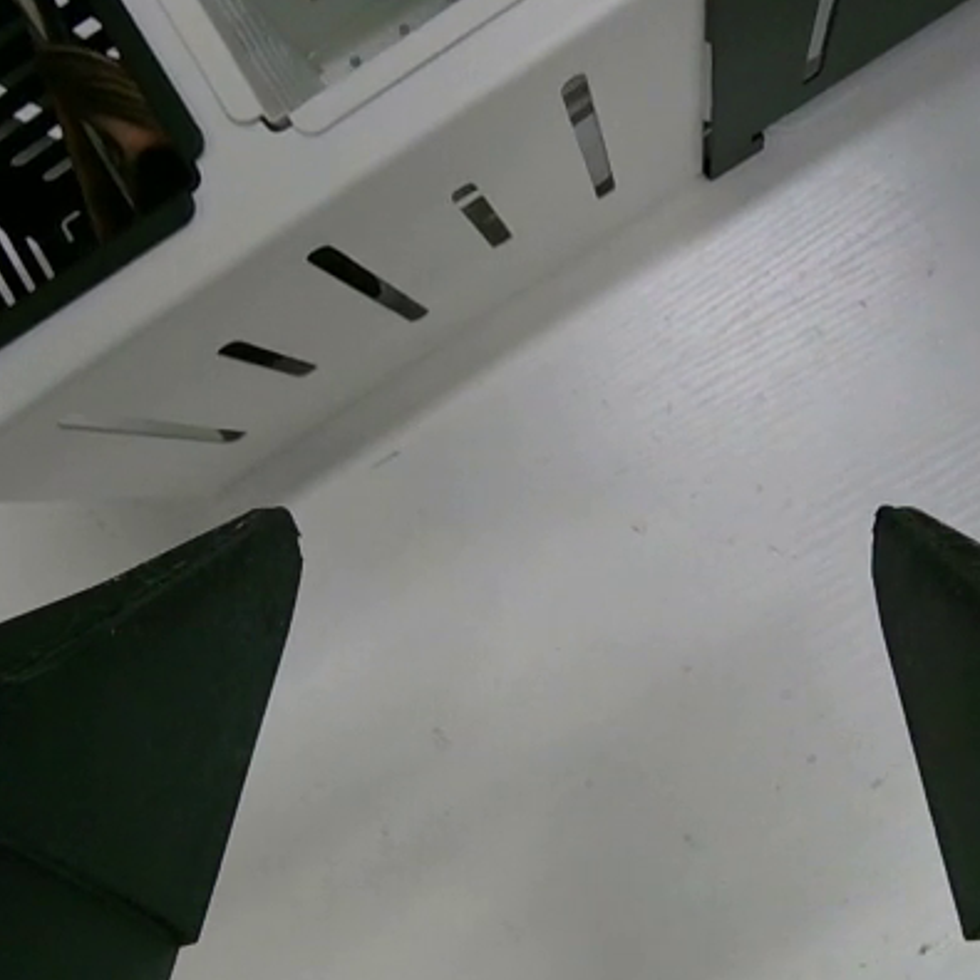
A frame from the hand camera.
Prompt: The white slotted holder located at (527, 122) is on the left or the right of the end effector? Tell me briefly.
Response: Left, no doubt.

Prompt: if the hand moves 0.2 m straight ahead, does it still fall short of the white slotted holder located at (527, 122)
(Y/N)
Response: N

